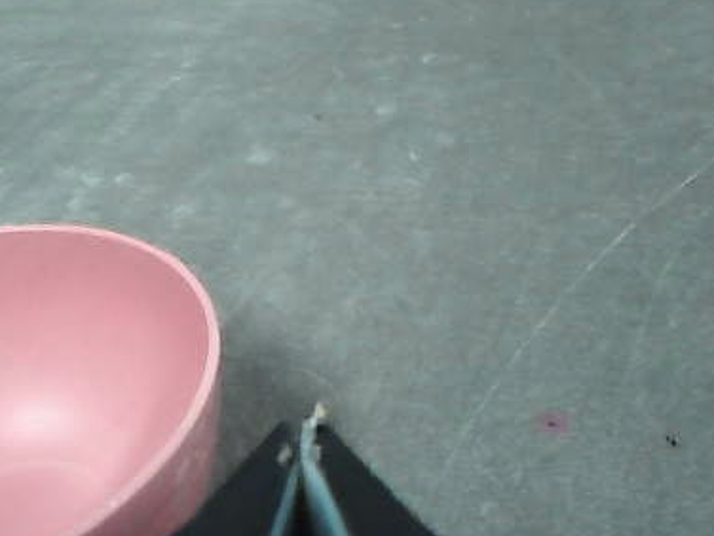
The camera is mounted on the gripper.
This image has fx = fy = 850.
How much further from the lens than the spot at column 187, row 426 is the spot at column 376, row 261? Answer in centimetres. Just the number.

20.4

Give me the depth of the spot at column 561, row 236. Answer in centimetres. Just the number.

39.1

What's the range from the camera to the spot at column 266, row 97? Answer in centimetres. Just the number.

53.9

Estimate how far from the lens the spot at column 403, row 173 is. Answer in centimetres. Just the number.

44.7

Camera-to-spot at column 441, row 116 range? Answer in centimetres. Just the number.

50.2

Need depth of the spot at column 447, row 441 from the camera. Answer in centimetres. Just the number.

29.1

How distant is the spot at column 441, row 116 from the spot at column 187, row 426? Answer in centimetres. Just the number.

35.7

